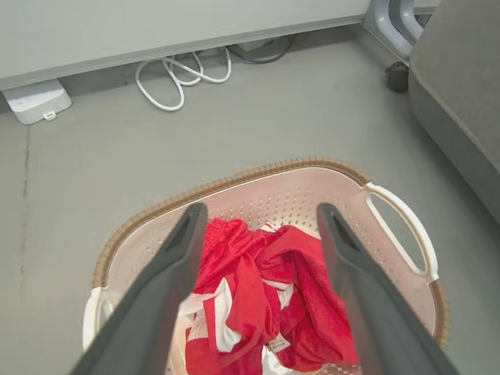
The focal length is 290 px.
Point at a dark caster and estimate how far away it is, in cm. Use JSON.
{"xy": [397, 76], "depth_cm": 61.3}
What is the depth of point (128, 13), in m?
0.444
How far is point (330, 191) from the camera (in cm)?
34.6
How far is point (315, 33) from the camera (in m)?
0.715
